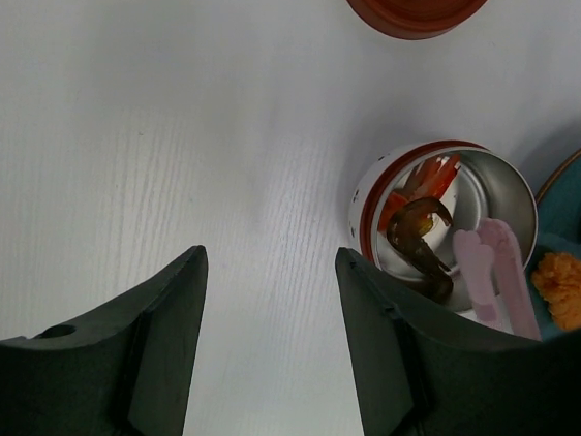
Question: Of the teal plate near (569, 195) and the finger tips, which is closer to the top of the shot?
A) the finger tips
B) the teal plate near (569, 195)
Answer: B

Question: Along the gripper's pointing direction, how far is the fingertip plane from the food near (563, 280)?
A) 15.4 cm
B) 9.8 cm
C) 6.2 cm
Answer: C

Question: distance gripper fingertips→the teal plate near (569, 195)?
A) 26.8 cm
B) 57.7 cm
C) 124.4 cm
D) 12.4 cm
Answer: A

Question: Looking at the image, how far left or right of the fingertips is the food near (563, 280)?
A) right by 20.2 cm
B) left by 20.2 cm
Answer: A

